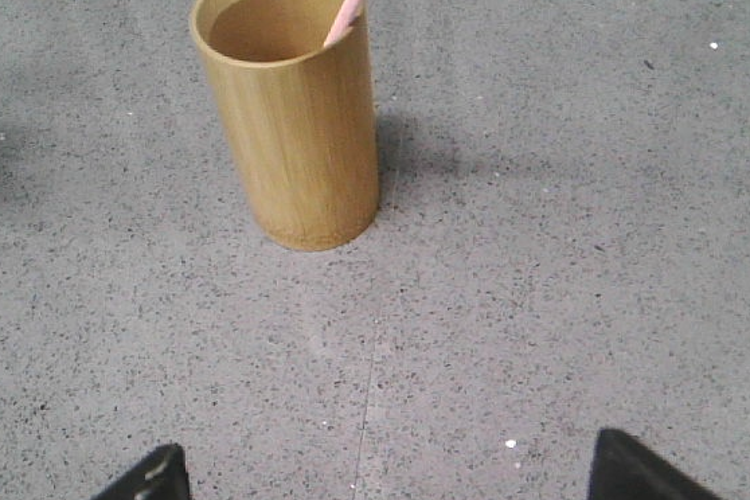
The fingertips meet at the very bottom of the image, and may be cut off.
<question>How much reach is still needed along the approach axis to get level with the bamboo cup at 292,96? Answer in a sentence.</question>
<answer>The forward distance from the fingertips along the tool axis to the bamboo cup at 292,96 is 8.1 in.</answer>
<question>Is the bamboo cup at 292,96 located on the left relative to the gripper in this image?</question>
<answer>Yes</answer>
